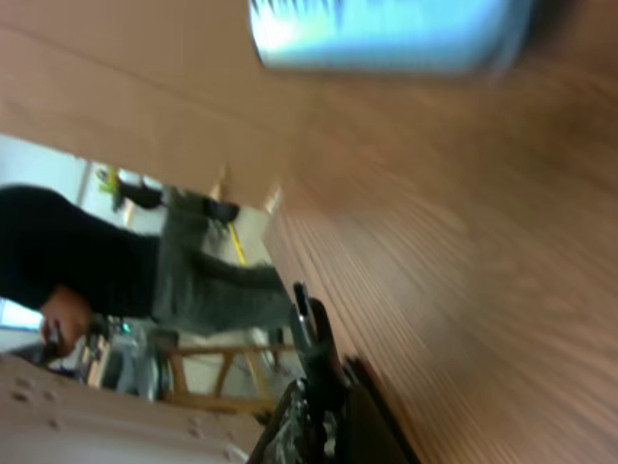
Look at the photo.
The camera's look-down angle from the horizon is 26°.
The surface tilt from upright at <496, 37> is 54°.
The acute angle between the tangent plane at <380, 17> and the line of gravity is 74°.
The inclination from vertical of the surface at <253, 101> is 3°.
